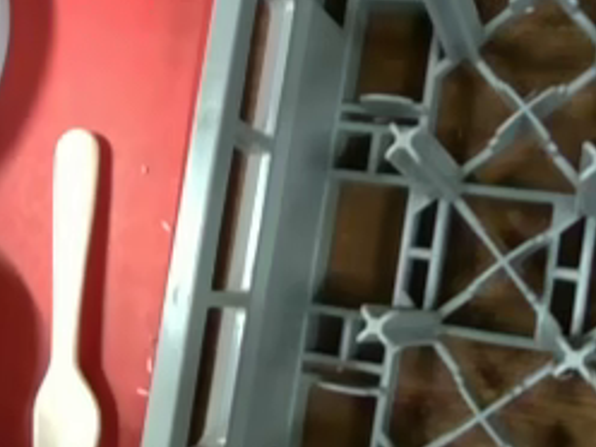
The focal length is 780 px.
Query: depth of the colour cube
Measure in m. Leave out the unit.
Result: No colour cube in this image.
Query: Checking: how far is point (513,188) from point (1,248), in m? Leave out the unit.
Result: 0.234
